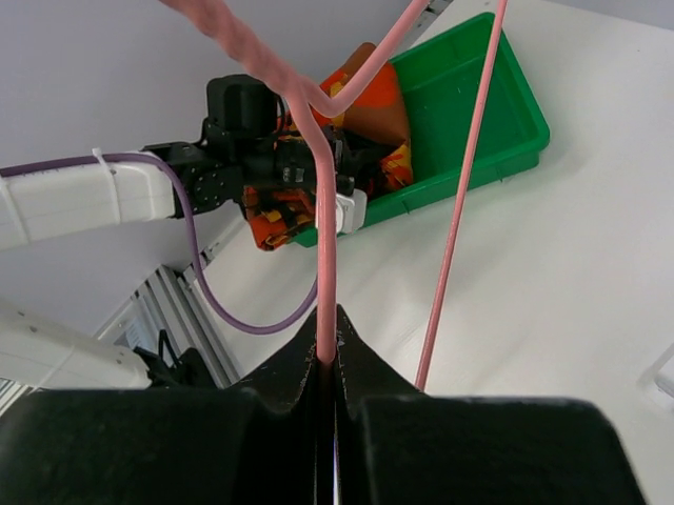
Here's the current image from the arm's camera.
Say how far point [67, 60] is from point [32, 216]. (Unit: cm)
Approximately 31.3 centimetres.
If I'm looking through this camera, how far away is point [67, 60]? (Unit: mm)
Approximately 528 millimetres.
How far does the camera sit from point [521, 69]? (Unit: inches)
Approximately 22.5 inches.
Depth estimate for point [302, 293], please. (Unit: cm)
Approximately 60.4 centimetres.
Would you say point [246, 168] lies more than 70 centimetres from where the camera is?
No.
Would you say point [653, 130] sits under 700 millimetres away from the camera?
Yes.
